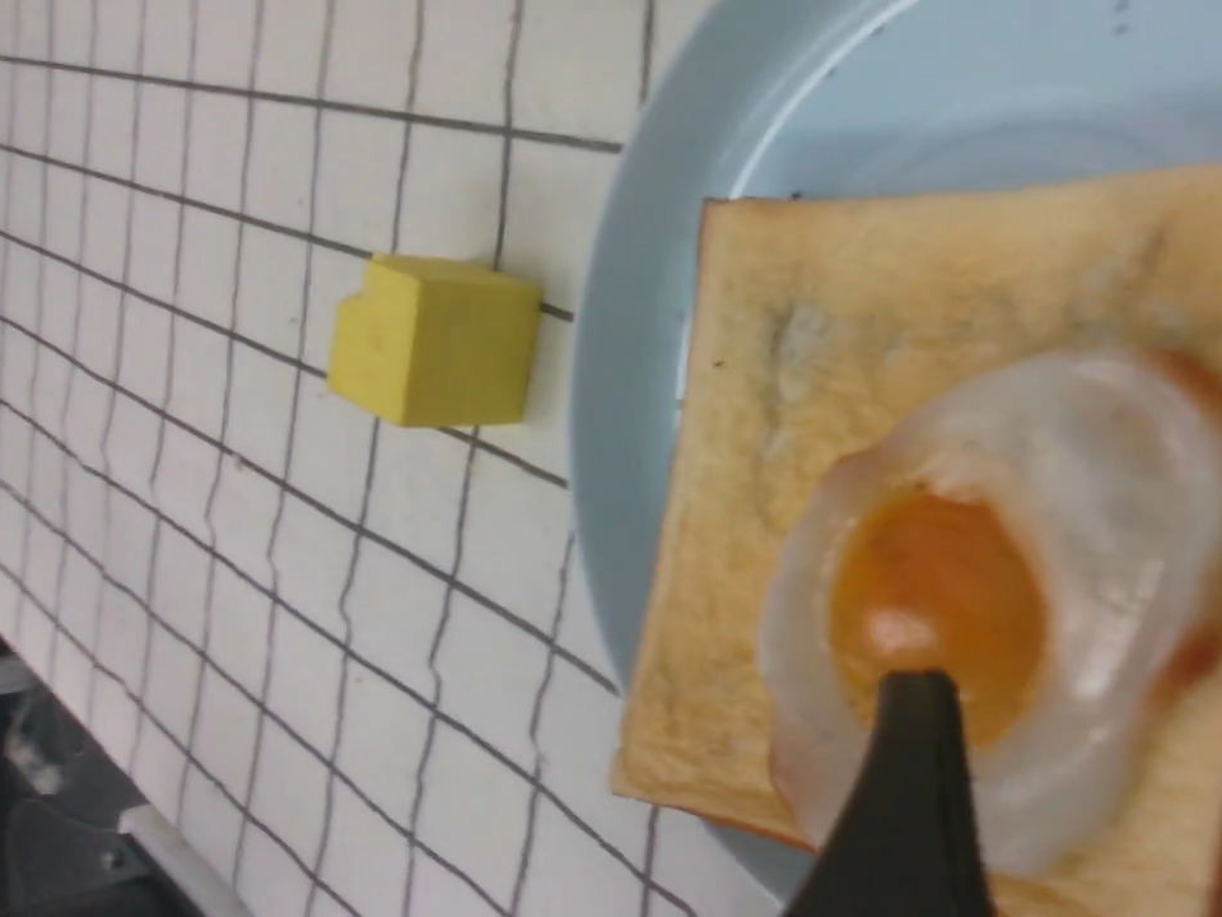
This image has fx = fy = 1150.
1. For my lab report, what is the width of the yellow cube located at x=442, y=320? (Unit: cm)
4.8 centimeters
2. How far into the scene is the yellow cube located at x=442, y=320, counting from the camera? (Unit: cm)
27.1 centimeters
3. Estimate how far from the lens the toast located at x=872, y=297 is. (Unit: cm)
19.7 centimeters
